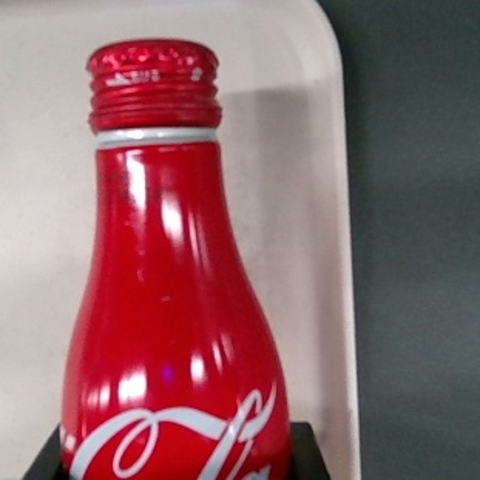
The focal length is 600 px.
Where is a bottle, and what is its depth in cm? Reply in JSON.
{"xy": [175, 423], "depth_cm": 11.2}
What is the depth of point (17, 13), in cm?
18.3
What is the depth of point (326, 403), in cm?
18.7
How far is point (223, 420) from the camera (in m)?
0.114
